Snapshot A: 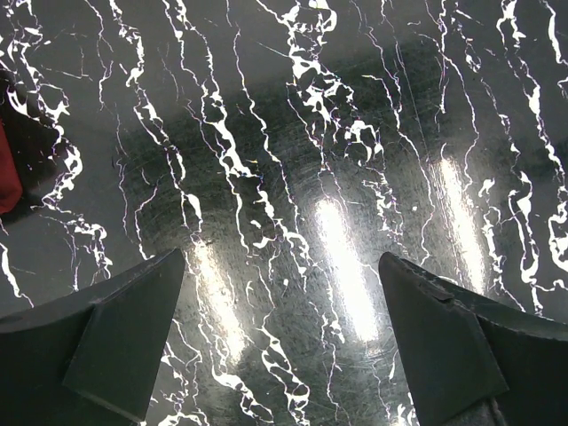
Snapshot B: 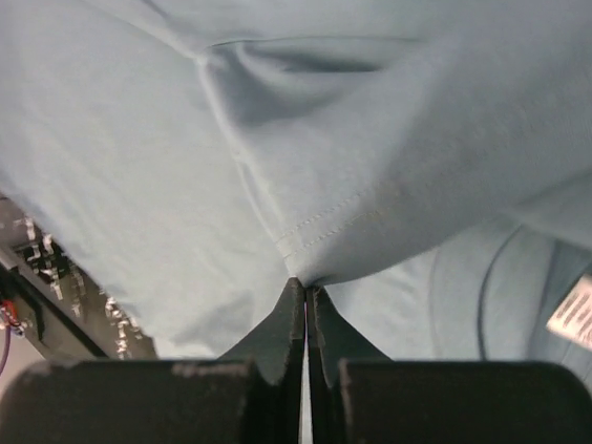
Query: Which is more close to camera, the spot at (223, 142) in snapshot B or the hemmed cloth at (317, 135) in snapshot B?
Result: the hemmed cloth at (317, 135) in snapshot B
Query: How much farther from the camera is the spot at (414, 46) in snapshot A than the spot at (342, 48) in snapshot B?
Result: 16.9 cm
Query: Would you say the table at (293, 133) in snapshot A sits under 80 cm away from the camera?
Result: yes
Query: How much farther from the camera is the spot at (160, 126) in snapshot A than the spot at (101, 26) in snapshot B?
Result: 7.3 cm
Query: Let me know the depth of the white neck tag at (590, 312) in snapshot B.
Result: 15.4 cm
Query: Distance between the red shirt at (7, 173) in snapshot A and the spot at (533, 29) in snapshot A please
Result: 54.3 cm
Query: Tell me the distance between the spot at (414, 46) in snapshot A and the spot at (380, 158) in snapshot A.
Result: 11.8 cm
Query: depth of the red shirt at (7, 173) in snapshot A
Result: 32.5 cm
